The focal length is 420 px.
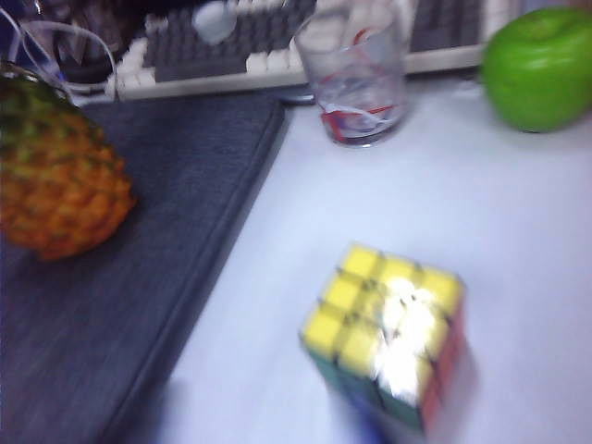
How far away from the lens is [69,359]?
26.6 centimetres

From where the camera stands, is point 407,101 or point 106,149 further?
point 407,101

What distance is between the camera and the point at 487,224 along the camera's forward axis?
0.270 meters

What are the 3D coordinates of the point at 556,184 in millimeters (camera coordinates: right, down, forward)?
(166, -23, 275)

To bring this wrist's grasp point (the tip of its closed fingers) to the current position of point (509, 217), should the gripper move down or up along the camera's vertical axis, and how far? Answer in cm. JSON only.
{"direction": "up", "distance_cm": 3.9}

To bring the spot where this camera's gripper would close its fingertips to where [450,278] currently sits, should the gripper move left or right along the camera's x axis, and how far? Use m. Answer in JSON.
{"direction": "right", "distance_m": 0.076}

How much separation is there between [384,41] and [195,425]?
10.84 inches

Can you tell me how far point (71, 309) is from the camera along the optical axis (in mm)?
294

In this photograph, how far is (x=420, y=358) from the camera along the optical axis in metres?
0.171

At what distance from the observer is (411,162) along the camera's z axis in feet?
1.068

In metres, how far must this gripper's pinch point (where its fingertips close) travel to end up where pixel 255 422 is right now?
0.153

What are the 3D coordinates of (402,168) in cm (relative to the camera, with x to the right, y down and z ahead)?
(7.8, -4.0, 32.4)

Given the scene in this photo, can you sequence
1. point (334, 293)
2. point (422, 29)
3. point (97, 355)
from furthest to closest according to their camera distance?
point (422, 29) > point (97, 355) > point (334, 293)

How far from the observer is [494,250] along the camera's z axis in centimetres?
25.7

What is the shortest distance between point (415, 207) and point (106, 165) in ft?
0.749

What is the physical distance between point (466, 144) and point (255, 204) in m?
0.170

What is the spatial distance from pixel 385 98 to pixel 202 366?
23.1 cm

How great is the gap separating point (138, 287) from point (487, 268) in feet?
0.746

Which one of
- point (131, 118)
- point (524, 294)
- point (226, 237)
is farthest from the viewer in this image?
point (131, 118)

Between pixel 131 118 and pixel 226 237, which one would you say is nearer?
pixel 226 237

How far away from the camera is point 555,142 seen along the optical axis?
11.72 inches

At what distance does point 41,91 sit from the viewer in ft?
0.932

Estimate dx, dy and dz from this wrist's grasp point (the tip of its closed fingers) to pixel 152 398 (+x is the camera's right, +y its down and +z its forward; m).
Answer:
(-0.022, 0.000, -0.008)

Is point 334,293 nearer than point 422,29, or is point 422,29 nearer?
point 334,293

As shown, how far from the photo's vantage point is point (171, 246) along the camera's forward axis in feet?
1.011

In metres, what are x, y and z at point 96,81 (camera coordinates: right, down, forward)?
(-0.269, -0.182, 0.556)

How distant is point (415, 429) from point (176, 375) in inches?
5.81
